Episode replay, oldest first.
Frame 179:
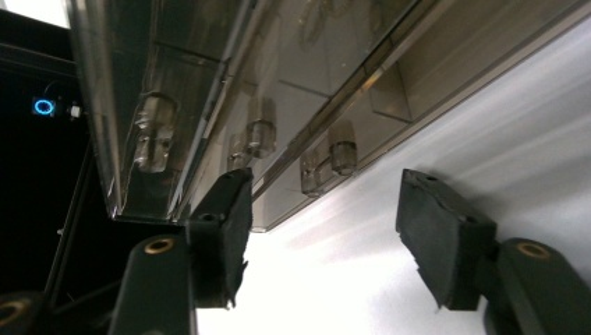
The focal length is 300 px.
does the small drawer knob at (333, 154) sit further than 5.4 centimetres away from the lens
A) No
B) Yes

B

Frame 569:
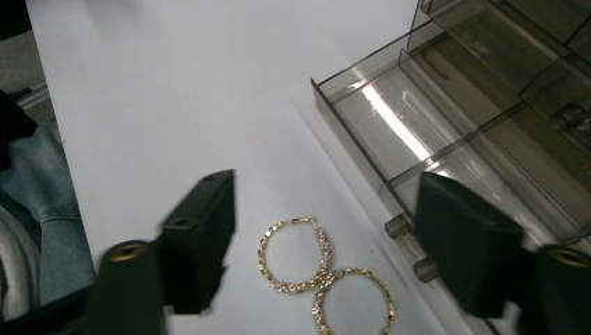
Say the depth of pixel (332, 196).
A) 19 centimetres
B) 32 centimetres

A

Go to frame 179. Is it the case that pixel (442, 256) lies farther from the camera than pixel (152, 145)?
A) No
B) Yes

A

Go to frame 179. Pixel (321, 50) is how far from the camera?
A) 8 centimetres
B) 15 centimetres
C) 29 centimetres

A

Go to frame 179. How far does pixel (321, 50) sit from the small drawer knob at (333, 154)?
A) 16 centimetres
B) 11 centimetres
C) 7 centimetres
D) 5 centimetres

D

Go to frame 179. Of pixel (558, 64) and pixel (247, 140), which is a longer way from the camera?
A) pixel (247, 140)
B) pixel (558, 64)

A

